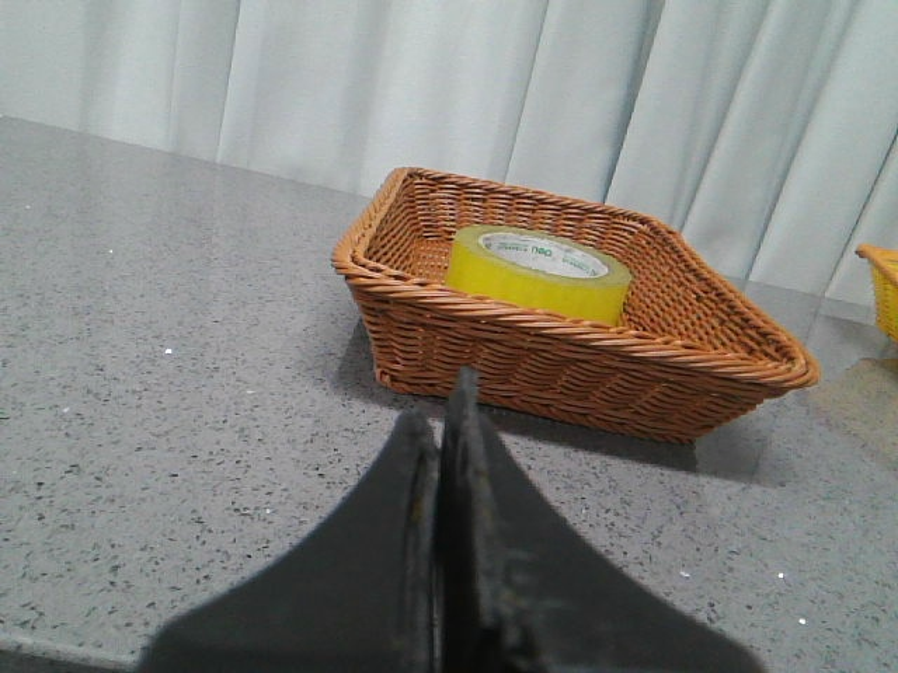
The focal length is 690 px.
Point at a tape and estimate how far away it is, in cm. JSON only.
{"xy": [503, 274], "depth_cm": 38.0}
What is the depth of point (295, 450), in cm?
28.8
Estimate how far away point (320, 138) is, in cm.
75.9
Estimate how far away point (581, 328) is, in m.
0.31
